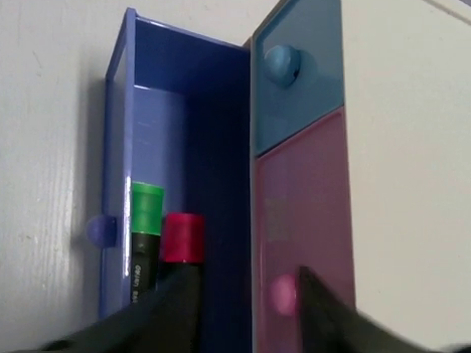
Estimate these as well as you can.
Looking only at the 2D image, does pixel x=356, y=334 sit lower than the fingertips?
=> Yes.
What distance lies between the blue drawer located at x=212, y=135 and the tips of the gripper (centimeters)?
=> 17.8 centimeters from the fingertips.
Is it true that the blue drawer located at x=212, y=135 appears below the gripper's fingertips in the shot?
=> No.
